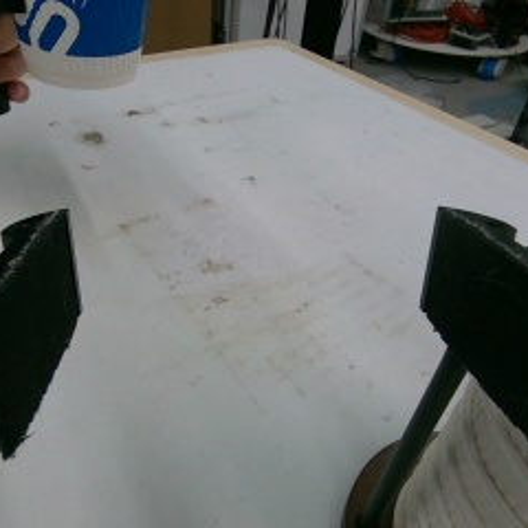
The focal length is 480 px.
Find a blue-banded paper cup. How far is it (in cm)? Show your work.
Position in the image: (78, 34)
Endpoints: (20, 44), (141, 44)
Size in the image = 141 - 20 = 121 px
True size: about 5.7 cm
Depth = focal length * true size / size in the image = 480 * 5.7 / 121 = 22.6 cm
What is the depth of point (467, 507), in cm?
13.1
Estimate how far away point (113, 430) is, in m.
0.22
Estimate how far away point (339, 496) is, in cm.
19.9
